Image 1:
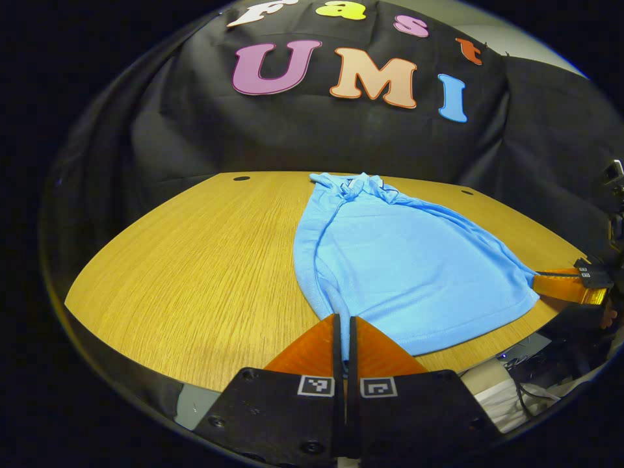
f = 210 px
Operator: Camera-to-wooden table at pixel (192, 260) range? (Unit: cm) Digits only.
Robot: 22
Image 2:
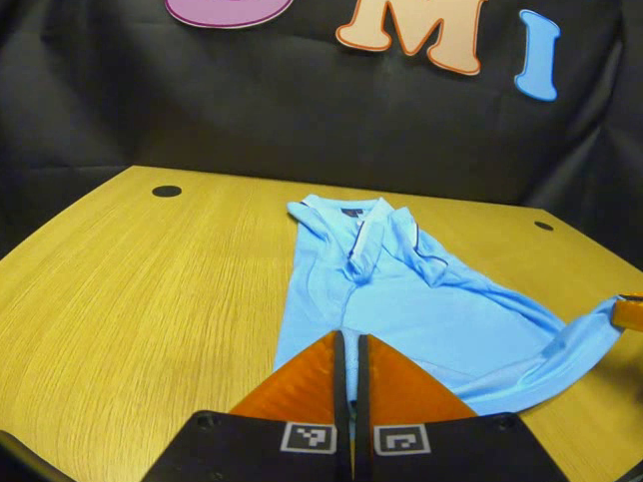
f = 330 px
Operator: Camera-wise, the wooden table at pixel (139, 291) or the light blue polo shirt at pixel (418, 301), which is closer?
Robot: wooden table
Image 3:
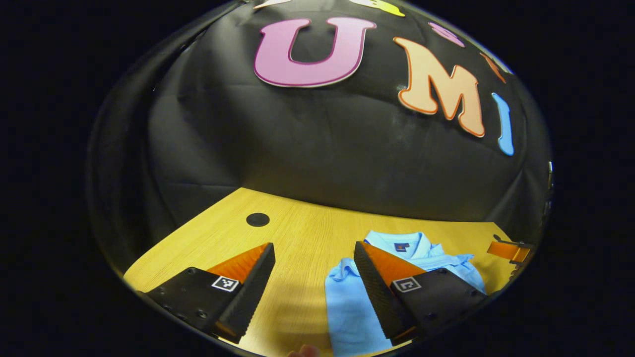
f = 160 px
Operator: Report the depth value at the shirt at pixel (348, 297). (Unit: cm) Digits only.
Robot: 18
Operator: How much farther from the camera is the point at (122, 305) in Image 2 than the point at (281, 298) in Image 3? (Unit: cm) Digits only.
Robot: 8
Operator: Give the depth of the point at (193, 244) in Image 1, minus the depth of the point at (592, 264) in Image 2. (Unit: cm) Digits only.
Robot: -19
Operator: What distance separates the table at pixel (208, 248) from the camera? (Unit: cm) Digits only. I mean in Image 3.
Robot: 22
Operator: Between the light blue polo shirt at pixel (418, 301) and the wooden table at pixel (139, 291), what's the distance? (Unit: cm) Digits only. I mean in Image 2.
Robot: 28
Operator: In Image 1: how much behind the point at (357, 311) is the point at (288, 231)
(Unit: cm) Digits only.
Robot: 13
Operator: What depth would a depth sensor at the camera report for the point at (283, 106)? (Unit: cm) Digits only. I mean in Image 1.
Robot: 60
